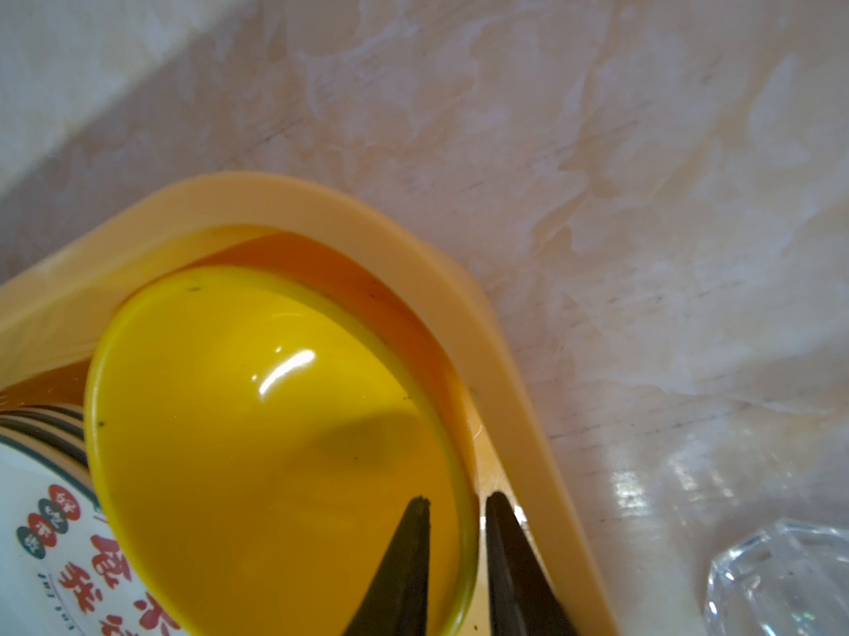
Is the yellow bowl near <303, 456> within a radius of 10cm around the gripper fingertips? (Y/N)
Y
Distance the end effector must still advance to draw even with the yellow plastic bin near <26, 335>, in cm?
1.9
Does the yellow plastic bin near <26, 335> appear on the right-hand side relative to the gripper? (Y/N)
N
